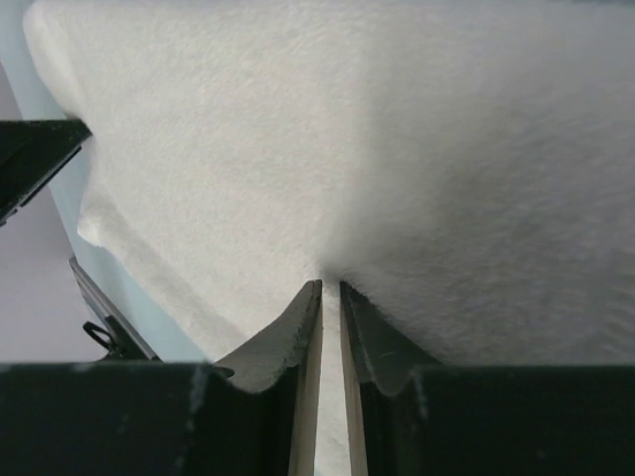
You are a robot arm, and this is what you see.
Depth of pixel (261, 36) from the viewer?
Answer: 16.6 cm.
Find the distance between pixel (349, 276) and pixel (198, 132).
Answer: 10.9 cm.
Determine the distance from pixel (76, 459) to pixel (208, 183).
Answer: 20.8 cm.
